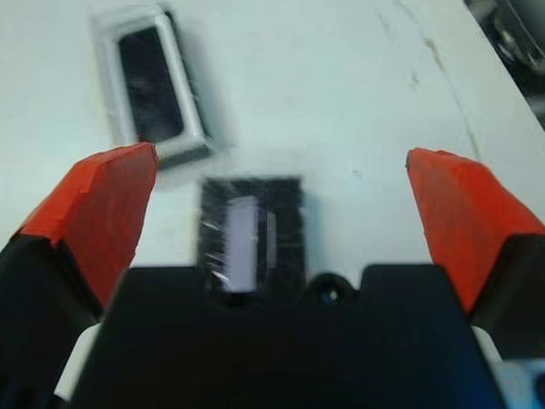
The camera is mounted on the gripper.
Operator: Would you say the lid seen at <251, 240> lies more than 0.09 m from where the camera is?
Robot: yep
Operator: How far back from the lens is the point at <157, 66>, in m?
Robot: 0.203 m
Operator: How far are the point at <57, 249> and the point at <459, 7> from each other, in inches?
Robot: 11.1 in
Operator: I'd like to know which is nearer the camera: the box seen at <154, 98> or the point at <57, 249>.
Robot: the point at <57, 249>
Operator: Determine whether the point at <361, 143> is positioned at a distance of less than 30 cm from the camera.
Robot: yep
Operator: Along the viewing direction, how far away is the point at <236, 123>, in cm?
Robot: 21.6 cm
